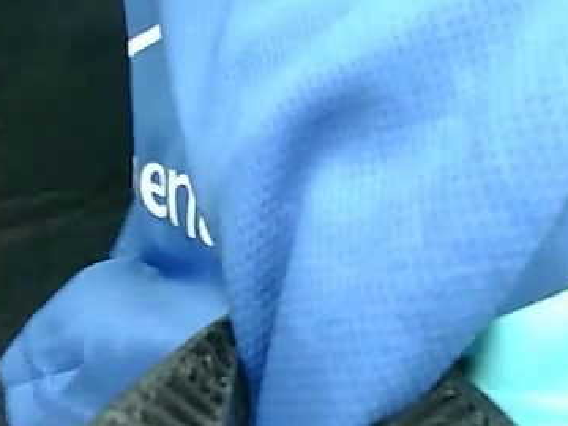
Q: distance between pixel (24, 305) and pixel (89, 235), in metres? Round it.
0.03 metres
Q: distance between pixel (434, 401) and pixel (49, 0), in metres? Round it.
0.20 metres
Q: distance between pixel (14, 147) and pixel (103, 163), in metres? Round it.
0.03 metres
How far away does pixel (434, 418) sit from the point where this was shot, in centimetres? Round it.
10 centimetres
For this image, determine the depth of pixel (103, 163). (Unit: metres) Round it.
0.25 metres
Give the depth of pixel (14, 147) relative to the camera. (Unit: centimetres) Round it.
25 centimetres
